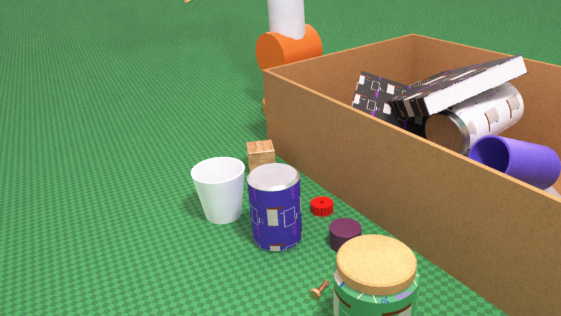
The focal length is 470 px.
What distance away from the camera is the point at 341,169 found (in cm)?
75.5

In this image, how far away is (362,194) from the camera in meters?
0.725

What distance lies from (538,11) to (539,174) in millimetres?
1649

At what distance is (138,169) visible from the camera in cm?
91.9

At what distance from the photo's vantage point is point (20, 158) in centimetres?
99.2

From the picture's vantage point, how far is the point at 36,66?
64.51 inches

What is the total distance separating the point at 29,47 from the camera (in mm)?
1910

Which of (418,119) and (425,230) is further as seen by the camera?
(418,119)

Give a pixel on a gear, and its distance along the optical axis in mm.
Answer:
(322, 206), 739 mm

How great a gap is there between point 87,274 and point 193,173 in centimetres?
20.6

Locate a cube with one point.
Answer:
(260, 153)

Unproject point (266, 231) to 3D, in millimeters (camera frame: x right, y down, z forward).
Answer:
(-20, 102, 654)

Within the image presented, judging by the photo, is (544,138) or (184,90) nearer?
(544,138)

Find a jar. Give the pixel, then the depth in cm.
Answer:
(375, 278), 46.2 cm

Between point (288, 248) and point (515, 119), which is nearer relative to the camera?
point (288, 248)

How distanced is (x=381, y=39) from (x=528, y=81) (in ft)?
2.954

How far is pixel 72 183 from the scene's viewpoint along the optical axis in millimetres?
886

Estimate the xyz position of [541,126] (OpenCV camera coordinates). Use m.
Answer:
(0.481, -0.058, 0.860)

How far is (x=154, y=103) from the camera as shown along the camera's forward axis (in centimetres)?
124.2

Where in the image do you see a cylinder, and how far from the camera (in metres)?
(343, 232), 0.656 metres

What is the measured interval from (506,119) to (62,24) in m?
2.227
